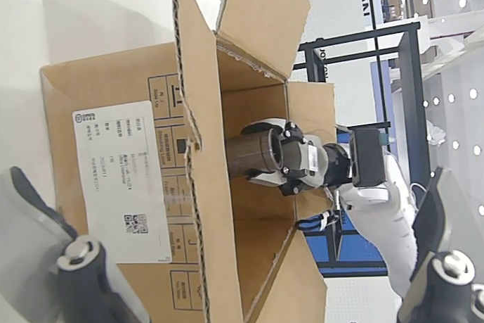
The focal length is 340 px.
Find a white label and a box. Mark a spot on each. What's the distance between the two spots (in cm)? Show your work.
White label: at (119, 172), depth: about 26.6 cm
Box: at (138, 126), depth: about 25.7 cm
Difference in the image plane: about 4.1 cm
Depth difference = 26.6 - 25.7 = 0.9 cm
Total distance = sqrt(difference in the image plane^2 + depth difference^2) = sqrt(4.1^2 + 0.9^2) = 4.2 cm
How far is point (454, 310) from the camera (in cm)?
6.9
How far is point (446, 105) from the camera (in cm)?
620.9
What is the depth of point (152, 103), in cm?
25.2
